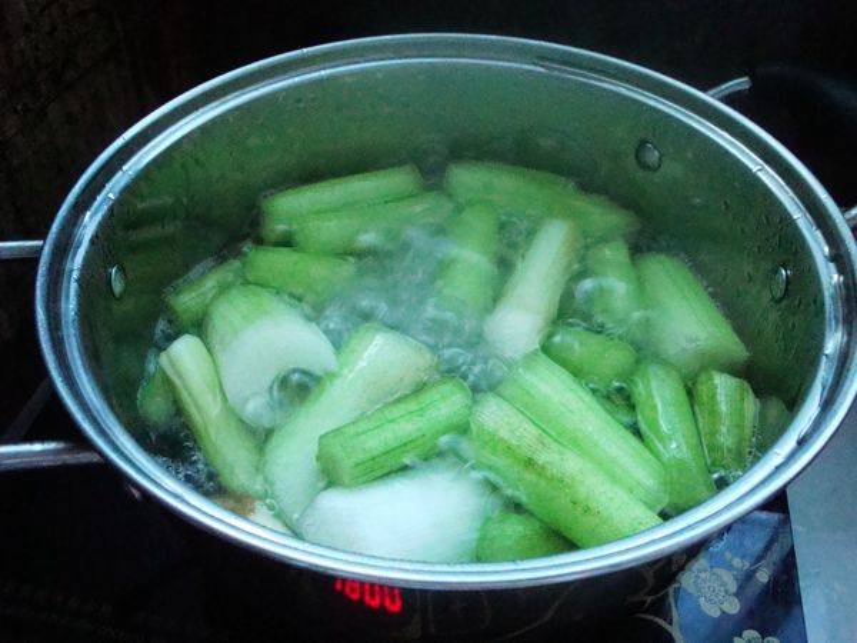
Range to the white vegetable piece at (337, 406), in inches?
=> The camera is 18.2in from the white vegetable piece at (337, 406).
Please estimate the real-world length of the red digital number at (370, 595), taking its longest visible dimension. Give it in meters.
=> 0.021m end to end.
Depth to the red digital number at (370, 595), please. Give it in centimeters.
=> Close to 38.7cm.
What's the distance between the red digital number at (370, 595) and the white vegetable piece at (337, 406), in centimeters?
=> Close to 9.3cm.
